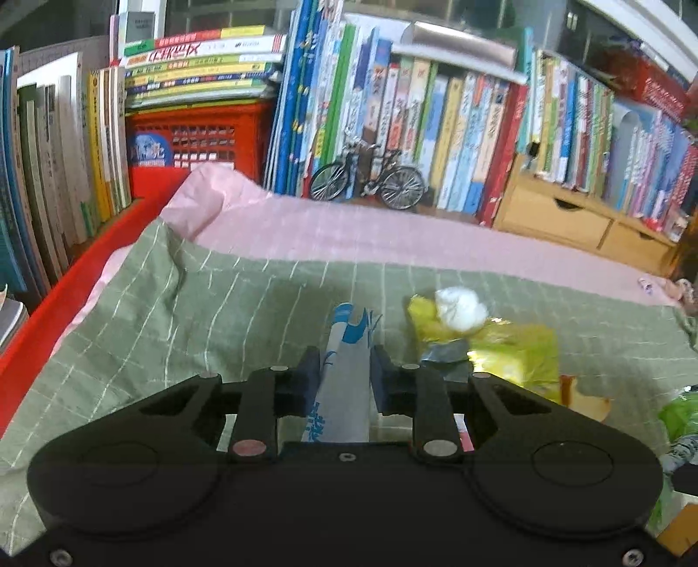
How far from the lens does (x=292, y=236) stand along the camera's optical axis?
0.374 m

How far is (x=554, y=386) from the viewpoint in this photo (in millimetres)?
167

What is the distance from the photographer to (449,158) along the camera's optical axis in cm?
46.6

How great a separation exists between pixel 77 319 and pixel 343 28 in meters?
0.435

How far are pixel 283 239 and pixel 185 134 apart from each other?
0.724ft

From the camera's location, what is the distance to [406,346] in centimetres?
26.1

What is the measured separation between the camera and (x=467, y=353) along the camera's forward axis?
15.9cm

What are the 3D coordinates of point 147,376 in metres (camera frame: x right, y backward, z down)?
(-0.138, -0.187, 0.070)

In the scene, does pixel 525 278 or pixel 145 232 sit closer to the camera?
pixel 145 232

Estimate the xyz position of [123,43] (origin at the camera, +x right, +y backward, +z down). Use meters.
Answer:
(-0.425, -0.386, -0.441)

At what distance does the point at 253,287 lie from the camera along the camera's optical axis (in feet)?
0.947

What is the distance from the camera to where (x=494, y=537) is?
0.035 metres

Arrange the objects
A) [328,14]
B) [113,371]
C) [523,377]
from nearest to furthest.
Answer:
[523,377], [113,371], [328,14]

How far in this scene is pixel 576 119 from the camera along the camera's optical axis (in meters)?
0.412

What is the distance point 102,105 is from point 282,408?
440mm

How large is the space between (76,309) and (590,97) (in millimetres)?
752

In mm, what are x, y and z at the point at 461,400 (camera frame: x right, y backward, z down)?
(34, -87, 37)

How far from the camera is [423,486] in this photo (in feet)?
0.161

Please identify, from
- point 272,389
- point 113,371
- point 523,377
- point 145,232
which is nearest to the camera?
point 272,389

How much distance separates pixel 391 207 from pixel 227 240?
0.245 metres

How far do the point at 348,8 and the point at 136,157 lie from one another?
0.514 meters

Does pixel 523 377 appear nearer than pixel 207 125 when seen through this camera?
Yes

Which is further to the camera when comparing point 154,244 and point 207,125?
point 207,125
